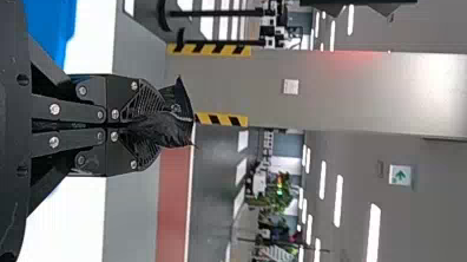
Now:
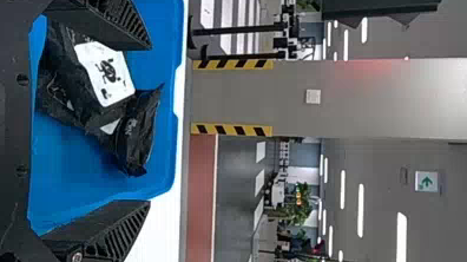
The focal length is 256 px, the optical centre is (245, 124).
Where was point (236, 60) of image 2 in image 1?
[213, 45]
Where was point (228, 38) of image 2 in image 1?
[209, 22]
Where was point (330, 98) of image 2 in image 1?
[309, 89]
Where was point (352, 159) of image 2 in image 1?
[332, 151]
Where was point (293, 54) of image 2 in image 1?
[279, 44]
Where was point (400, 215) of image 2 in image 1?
[374, 206]
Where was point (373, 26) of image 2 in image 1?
[357, 17]
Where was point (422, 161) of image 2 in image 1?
[397, 155]
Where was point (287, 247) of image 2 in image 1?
[266, 235]
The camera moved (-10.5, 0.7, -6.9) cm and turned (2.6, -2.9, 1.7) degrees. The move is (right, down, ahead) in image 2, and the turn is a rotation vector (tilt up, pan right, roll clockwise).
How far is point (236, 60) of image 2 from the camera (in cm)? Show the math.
Same point in image 1: (213, 45)
Lens distortion: small
Without the rotation = (213, 45) rotated by (-2.6, 2.9, -1.7) degrees = (224, 59)
Disparity in x = 224 - 236 = -12 px
Pixels from centre = 224 - 245 = -21 px
Depth = (focal length * move right - pixels from centre * move ahead) / disparity = (256 * (-10.5) - (-21) * (-6.9)) / (-12) = (-2688 - 144.9) / (-12) = -2832.9 / (-12) = 236.1 cm
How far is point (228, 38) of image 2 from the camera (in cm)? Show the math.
Same point in image 1: (209, 22)
Lens distortion: small
Without the rotation = (209, 22) rotated by (-2.6, 2.9, -1.7) degrees = (220, 37)
Disparity in x = 220 - 228 = -8 px, too small to triangulate
Estimated depth ≈ 362.0 cm
